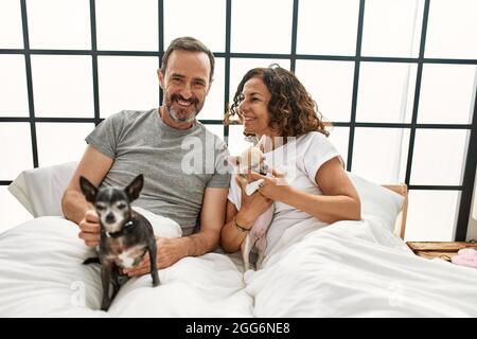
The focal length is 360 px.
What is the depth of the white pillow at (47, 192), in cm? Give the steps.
Endpoints: (8, 189), (77, 162)
Real span: about 30.3 cm
Span in the image = sqrt((77 - 8)^2 + (189 - 162)^2) = 74 px
Depth = focal length * real span / span in the image = 360 * 30.3 / 74 = 147.4 cm
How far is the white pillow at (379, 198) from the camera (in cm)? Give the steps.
Endpoints: (348, 175), (403, 202)
Real span: about 25.7 cm
Span in the image = sqrt((403 - 348)^2 + (202 - 175)^2) = 61 px
Depth = focal length * real span / span in the image = 360 * 25.7 / 61 = 151.7 cm
